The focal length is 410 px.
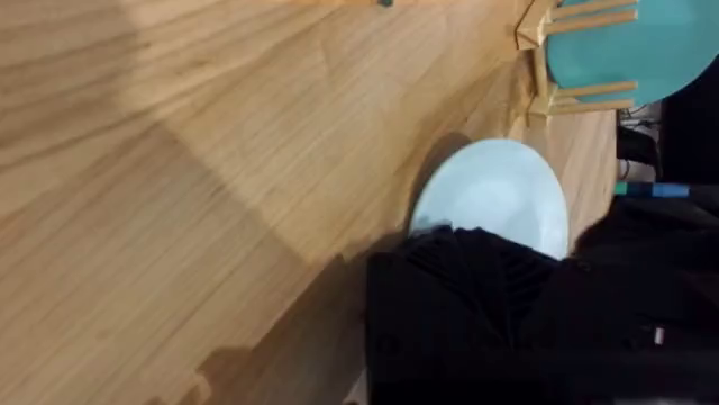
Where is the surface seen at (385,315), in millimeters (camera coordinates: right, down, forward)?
(10, 36, 136)

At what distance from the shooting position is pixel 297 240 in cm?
13.9

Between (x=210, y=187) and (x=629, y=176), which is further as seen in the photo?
(x=629, y=176)

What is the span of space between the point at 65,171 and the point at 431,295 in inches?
4.38

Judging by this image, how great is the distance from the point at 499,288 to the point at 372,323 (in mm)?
49

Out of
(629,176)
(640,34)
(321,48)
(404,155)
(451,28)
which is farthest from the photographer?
(629,176)

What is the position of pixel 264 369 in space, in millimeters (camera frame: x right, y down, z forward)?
(-30, 53, 132)

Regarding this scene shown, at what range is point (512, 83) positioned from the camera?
30.1cm

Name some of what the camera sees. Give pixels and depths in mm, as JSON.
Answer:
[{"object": "dish rack", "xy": [544, 68], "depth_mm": 328}, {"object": "teal plate", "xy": [629, 45], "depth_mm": 312}]

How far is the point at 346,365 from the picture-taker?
167mm

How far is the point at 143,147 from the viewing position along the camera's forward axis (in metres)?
0.097

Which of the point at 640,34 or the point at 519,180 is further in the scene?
the point at 640,34

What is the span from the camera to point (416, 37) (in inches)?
7.51

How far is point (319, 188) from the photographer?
0.146m

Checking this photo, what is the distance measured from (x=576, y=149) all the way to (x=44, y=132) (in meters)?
0.553

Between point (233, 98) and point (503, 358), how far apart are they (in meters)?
0.103

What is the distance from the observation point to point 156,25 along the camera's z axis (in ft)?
0.319

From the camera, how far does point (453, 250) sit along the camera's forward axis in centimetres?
16.9
